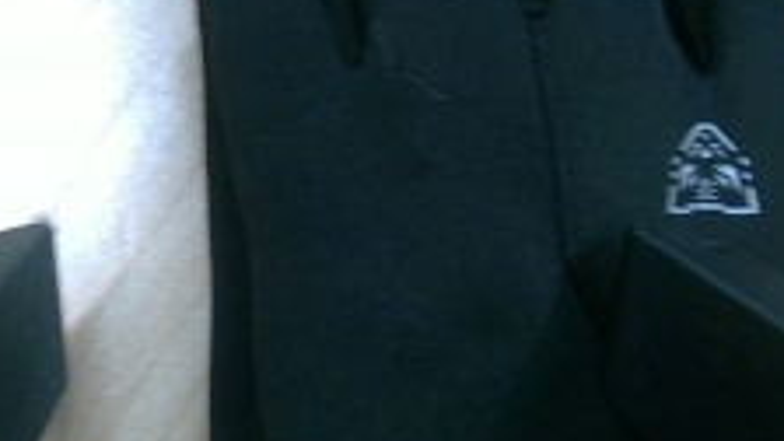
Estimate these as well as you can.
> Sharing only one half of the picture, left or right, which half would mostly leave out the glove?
left
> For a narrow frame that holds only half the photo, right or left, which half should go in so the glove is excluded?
left
